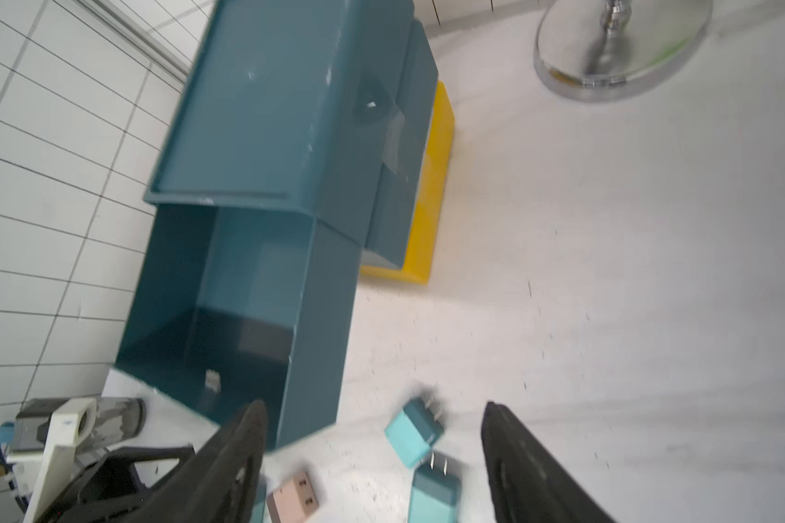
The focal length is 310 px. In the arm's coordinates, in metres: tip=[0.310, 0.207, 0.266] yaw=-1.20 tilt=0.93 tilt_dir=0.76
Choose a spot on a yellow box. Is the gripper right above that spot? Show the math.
Yellow box: at (433, 174)
Going straight down, the gripper lands at: (491, 390)
Gap right in the picture ~ -0.029 m
Gap up in the picture ~ 0.203 m
Picture right, in the arm's axes = (cos(yaw), sin(yaw)) = (cos(-1.20), sin(-1.20)) = (0.362, -0.932)
Picture up, in the arm's axes = (-sin(yaw), cos(yaw)) = (0.932, 0.362)
Move = gap right * picture right + gap up * picture up = -0.029 * (0.362, -0.932) + 0.203 * (0.932, 0.362) = (0.179, 0.101) m
Target = tip + move = (0.310, 0.207) + (0.179, 0.101) = (0.489, 0.308) m
Length of the move = sqrt(0.179**2 + 0.101**2) = 0.206 m
Lined up (within 0.02 m)? 0.206 >= 0.02, so no
